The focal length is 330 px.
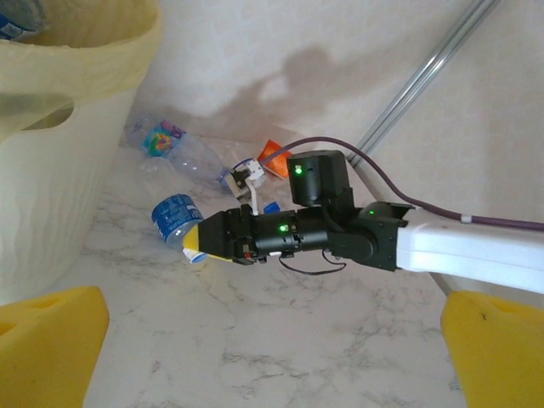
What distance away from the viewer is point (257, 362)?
16.81 inches

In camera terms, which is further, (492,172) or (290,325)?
(492,172)

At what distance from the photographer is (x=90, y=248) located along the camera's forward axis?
16.64 inches

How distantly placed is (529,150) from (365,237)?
21.16 inches

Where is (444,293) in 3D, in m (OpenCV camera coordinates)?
(0.389, 0.204, 0.741)

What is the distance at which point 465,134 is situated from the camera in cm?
76.0

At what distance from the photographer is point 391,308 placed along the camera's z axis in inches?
24.47

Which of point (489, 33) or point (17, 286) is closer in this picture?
point (17, 286)

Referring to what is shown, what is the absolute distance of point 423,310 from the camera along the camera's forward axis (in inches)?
26.15

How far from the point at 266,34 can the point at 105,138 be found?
415 millimetres

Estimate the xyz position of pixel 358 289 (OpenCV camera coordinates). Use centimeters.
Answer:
(16.1, 16.0, 61.3)

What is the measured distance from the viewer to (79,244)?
383mm

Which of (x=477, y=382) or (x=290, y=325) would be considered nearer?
(x=477, y=382)

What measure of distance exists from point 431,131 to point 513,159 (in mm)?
197

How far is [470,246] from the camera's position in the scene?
0.304m

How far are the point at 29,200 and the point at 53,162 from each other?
3.8 cm

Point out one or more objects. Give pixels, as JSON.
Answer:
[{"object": "clear bottle", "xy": [167, 140]}]

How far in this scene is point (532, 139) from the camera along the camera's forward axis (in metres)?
0.657
